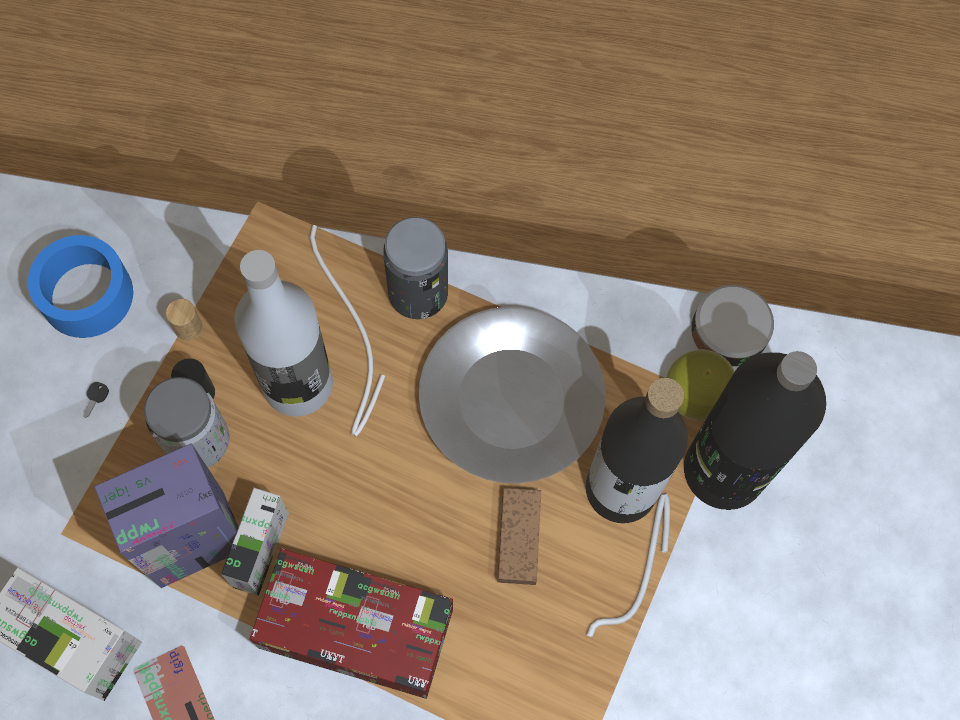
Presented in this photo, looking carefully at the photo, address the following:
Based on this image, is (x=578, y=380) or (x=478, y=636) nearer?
(x=478, y=636)

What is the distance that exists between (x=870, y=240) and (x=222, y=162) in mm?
1089

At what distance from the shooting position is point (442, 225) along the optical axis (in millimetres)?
2124

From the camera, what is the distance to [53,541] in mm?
1318

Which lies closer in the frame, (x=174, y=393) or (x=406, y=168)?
(x=174, y=393)

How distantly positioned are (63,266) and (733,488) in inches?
29.83

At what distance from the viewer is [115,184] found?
213.9 centimetres

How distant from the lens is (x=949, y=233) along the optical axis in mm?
2137

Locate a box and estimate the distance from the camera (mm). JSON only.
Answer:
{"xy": [352, 623], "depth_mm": 1231}

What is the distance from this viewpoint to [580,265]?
210.3 centimetres

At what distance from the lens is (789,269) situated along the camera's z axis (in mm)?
2108

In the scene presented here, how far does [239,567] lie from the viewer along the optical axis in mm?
1237

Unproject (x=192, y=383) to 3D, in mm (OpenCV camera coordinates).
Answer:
(-282, 23, 1261)

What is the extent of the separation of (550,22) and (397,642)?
1370 mm

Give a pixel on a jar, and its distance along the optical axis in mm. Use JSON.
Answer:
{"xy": [186, 419], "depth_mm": 1248}

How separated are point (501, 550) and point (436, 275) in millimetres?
288

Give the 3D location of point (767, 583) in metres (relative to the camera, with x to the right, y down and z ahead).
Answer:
(0.295, 0.229, 1.317)

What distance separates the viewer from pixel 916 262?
2.12m

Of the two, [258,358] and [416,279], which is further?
[416,279]
